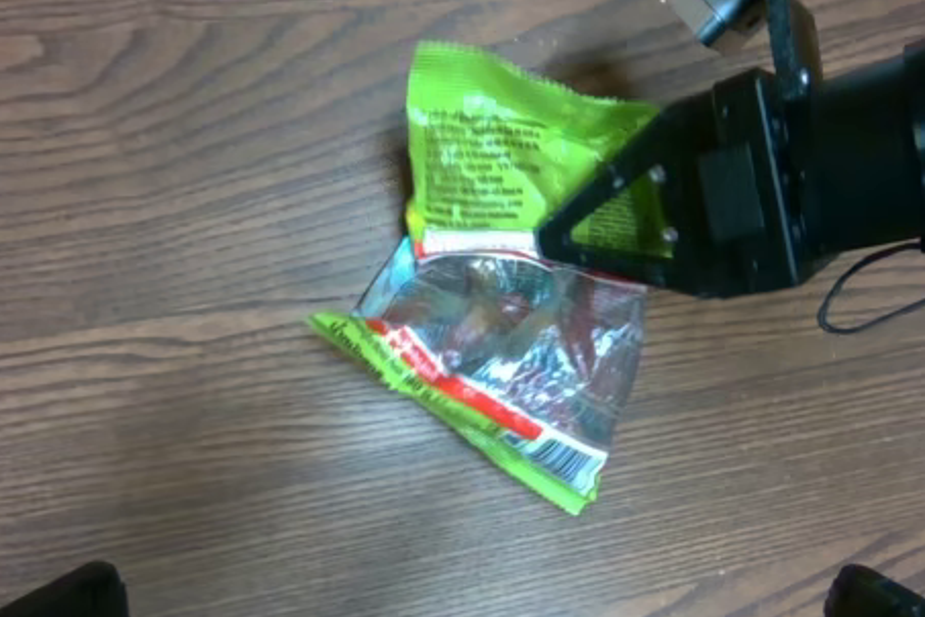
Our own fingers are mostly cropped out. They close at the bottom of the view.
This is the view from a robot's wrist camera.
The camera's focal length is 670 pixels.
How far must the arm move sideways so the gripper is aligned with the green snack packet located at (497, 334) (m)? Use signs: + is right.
0.013

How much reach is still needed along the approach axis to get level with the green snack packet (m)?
0.182

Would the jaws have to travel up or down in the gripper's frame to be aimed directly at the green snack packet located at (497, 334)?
down

